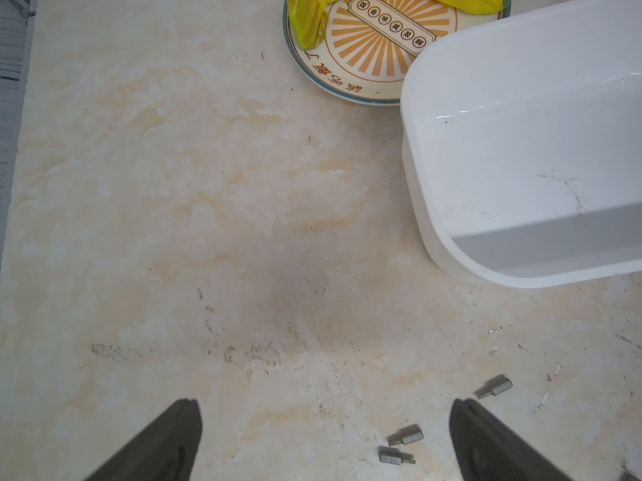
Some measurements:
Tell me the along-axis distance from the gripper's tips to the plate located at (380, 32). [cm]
25.5 cm

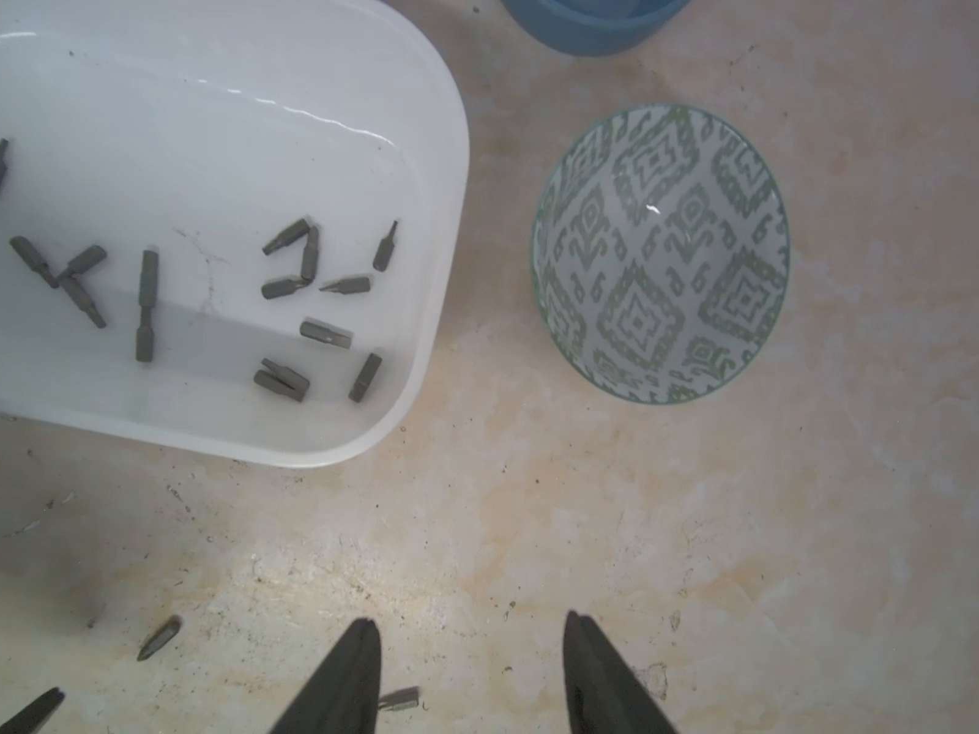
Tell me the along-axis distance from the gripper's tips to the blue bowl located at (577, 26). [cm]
16.7 cm

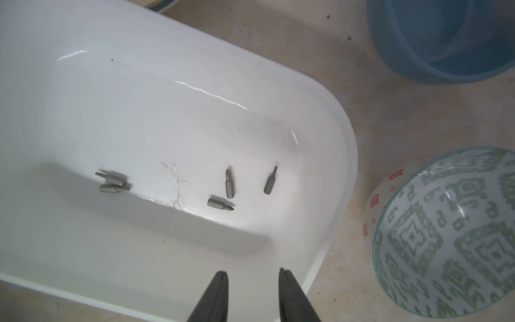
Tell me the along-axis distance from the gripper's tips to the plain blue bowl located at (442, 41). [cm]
11.2 cm

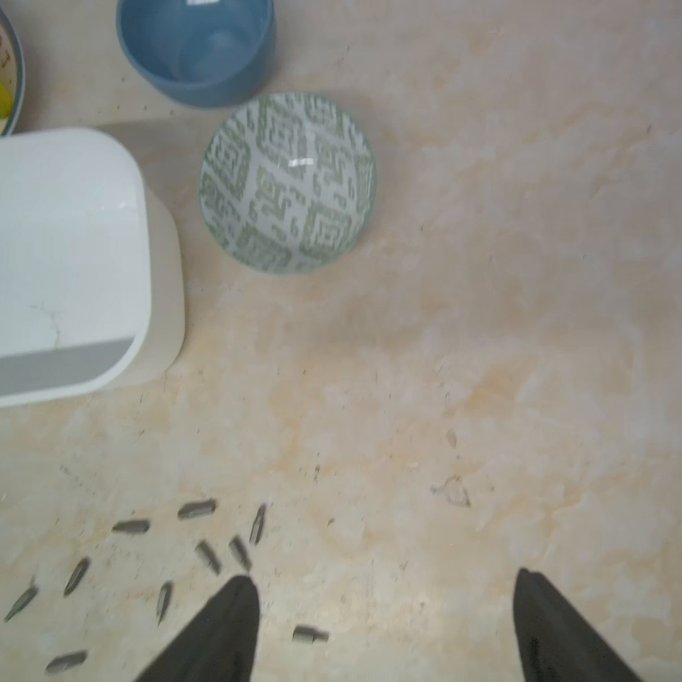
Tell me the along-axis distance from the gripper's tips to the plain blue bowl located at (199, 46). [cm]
33.3 cm

